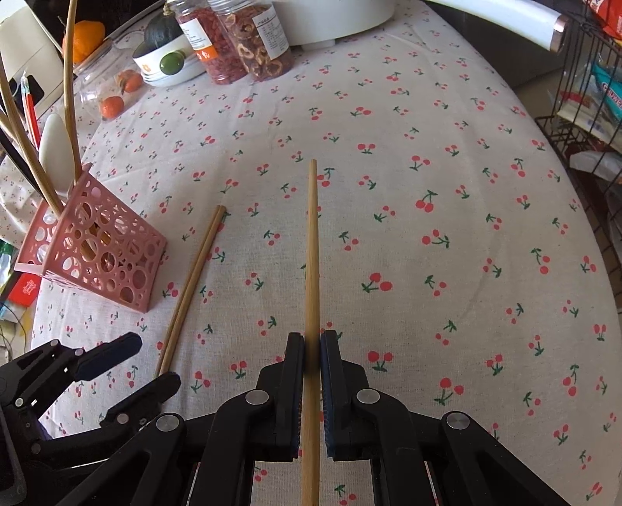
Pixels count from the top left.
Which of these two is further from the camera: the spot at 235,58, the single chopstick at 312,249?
The spot at 235,58.
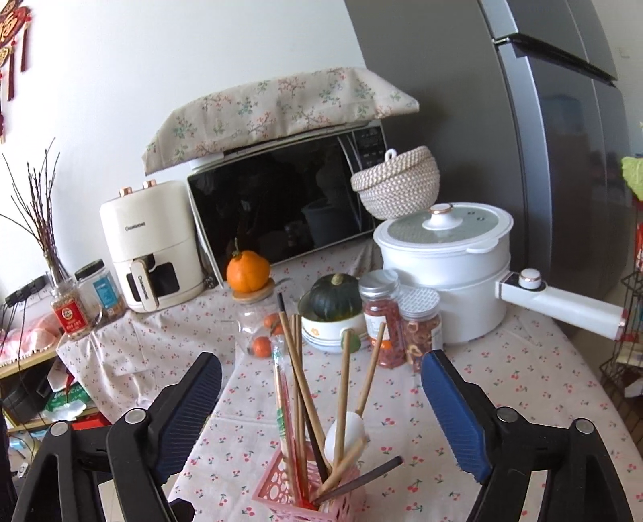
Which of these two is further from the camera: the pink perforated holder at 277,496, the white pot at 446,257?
The white pot.
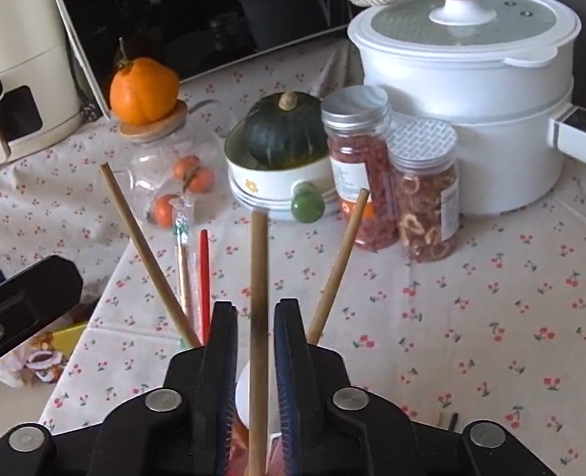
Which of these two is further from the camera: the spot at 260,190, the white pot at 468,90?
The spot at 260,190.
